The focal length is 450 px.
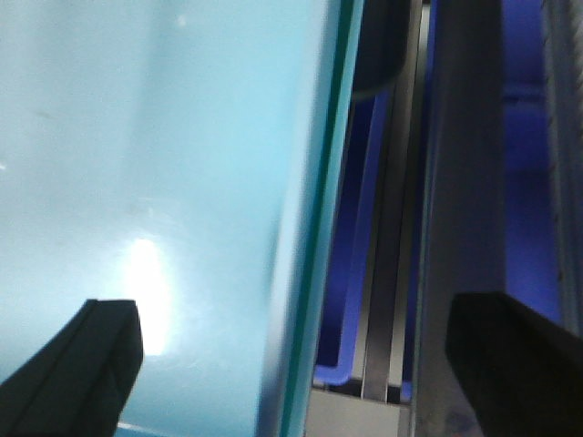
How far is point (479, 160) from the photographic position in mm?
240

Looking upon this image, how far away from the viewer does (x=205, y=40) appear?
21.5 cm

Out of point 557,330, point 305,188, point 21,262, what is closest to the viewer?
point 557,330

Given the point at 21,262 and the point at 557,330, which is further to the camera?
the point at 21,262

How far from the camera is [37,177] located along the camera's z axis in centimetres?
21.2

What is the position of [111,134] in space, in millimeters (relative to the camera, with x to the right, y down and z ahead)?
(-84, -33, 213)

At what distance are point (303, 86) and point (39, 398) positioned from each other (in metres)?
0.106

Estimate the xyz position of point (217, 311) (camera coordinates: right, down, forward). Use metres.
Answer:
(-0.031, 0.045, 0.188)

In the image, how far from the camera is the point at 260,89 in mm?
208

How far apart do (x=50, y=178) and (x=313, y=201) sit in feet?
0.462

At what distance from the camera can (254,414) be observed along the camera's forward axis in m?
0.172

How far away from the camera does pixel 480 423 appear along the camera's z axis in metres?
0.093

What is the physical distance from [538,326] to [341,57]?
0.334 feet

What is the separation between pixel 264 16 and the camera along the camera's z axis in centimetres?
21.1

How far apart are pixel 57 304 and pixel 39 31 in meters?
0.129

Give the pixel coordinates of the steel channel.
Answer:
(392,274)

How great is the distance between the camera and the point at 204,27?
21.5cm

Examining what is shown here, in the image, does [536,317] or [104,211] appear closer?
[536,317]
